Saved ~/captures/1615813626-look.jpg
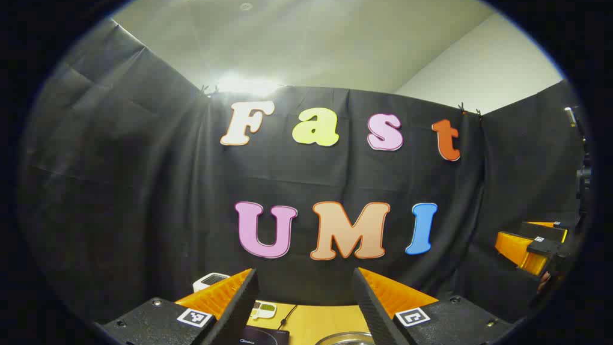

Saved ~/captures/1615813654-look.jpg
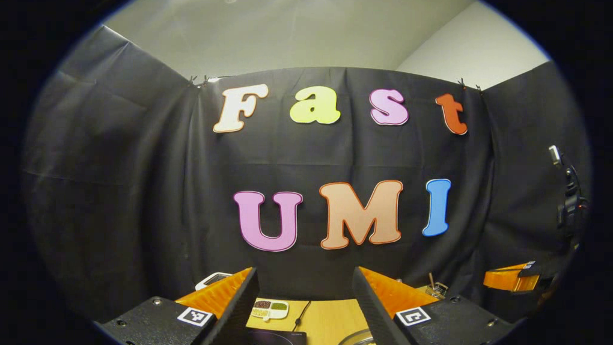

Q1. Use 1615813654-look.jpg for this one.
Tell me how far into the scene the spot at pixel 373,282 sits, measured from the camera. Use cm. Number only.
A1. 10.9

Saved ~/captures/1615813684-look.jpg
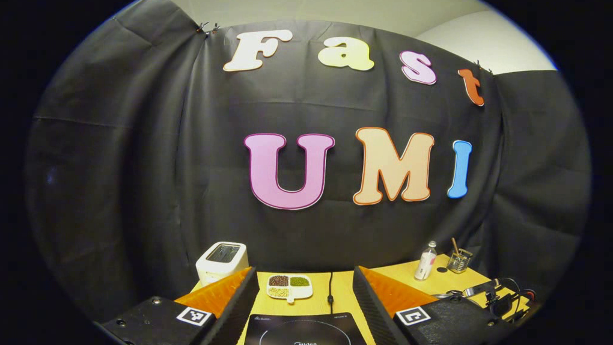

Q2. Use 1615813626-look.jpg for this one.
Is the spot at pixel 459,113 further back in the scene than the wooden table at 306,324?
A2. Yep.

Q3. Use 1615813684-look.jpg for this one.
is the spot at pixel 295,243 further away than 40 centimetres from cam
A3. Yep.

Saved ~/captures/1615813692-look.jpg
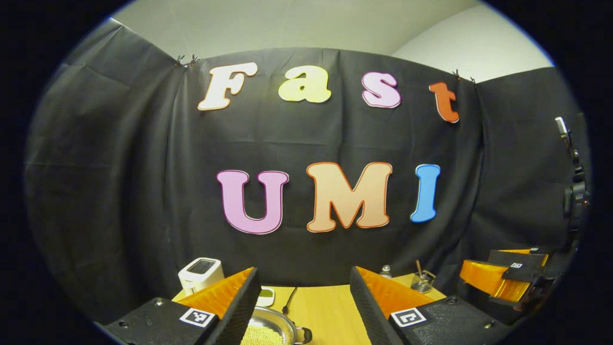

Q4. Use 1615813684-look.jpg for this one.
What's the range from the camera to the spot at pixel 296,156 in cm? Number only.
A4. 64.0

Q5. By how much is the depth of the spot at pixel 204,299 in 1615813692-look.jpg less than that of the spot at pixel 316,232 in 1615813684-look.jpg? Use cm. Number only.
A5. 58.2

